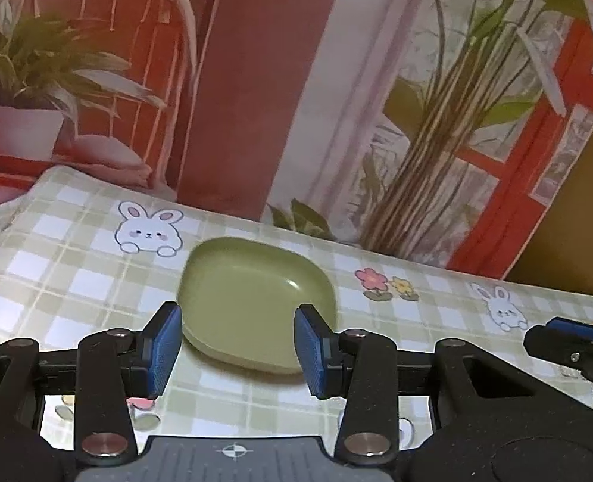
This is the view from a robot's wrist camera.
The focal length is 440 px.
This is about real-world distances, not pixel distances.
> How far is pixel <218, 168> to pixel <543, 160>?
42.9 centimetres.
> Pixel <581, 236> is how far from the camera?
64.0 centimetres.
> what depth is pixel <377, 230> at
60.3 centimetres.
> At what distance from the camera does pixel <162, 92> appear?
44.0 centimetres.
